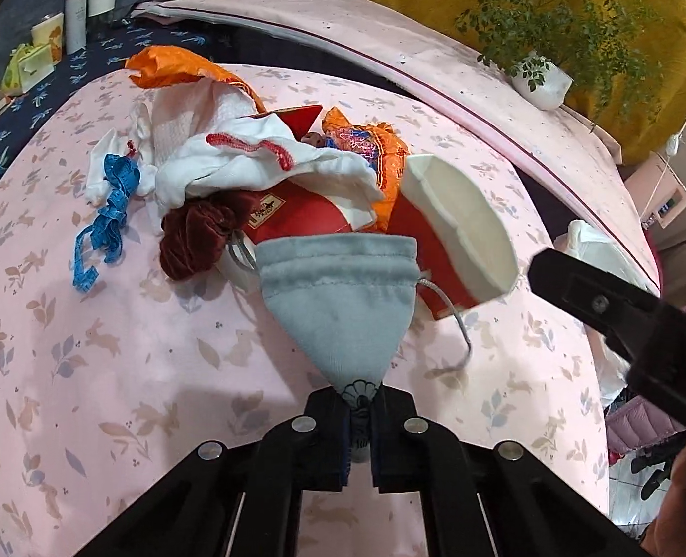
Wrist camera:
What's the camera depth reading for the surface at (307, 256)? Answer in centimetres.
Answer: 12.1
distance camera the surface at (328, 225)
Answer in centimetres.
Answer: 16.9
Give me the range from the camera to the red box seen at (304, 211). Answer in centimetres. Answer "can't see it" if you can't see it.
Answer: 17.0
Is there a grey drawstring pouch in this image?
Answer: yep
